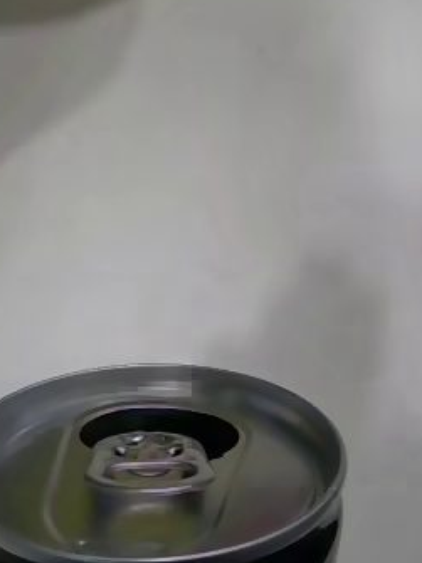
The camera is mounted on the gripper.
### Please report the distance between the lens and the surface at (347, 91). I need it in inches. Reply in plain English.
The distance between the camera and the surface at (347, 91) comes out to 14.8 inches.

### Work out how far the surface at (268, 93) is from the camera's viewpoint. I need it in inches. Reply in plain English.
The surface at (268, 93) has a depth from the camera of 14.5 inches.

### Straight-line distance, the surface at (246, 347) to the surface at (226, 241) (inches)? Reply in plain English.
In the real scene, the surface at (246, 347) and the surface at (226, 241) are separated by 2.1 inches, point to point.

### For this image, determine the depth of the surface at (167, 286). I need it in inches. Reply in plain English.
Relative to the camera, the surface at (167, 286) sits at a depth of 12.1 inches.

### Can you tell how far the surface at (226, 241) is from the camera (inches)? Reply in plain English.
In camera coordinates, the surface at (226, 241) has a depth of 12.7 inches.

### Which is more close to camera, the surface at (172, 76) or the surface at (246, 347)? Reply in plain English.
Comparing the surface at (172, 76) with the surface at (246, 347), the nearer to the camera is the surface at (246, 347).

